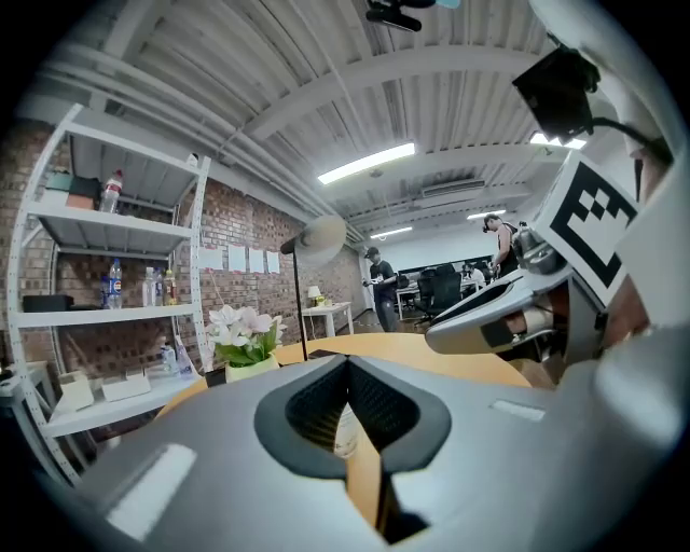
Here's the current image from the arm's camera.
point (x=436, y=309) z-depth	2.22 metres
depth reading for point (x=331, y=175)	1.75 metres
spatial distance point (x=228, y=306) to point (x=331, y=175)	1.94 metres
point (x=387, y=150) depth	1.42 metres
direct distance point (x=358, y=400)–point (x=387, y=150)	1.97 metres
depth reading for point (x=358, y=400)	0.08 metres
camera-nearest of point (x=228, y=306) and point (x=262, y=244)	point (x=228, y=306)
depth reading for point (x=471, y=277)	3.31 metres
